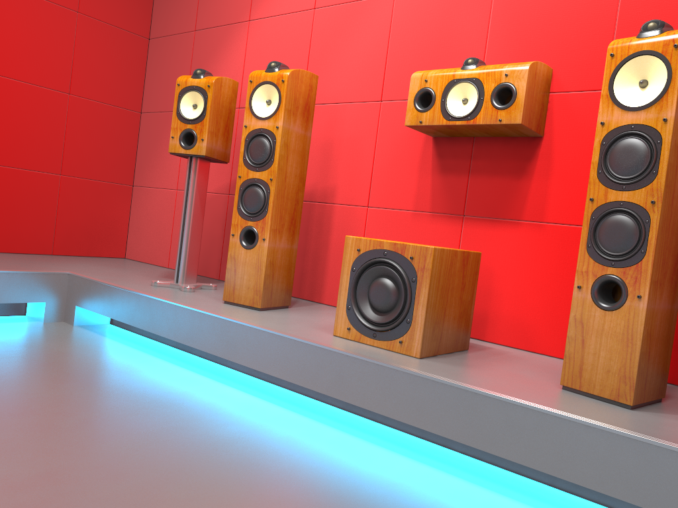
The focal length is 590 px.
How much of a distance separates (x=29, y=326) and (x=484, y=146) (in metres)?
2.21

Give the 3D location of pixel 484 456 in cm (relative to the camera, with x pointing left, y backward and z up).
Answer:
(-43, -174, -60)

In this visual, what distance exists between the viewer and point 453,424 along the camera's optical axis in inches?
62.5

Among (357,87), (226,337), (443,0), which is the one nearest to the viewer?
(226,337)

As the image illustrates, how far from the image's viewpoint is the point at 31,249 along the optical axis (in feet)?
11.6

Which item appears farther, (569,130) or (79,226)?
(79,226)

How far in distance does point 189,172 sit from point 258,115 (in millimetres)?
557

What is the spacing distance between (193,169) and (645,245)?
201 centimetres

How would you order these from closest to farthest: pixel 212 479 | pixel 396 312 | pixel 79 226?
pixel 212 479 → pixel 396 312 → pixel 79 226

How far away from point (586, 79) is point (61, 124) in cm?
298

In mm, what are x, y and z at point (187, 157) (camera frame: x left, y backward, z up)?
(733, -2845, 470)

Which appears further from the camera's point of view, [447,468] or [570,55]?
[570,55]

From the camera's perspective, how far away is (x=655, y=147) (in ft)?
5.05

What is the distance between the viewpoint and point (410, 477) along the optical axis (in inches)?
61.1

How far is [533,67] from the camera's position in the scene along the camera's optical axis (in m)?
2.12

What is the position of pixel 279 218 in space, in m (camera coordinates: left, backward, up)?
(0.25, -2.48, 0.15)

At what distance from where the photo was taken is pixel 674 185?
1559 millimetres

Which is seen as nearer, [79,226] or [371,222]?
[371,222]

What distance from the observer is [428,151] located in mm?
2586

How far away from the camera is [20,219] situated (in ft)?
11.4

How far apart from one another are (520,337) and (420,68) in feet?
4.12

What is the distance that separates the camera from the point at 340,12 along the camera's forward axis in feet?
9.63

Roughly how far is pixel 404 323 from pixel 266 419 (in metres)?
0.54
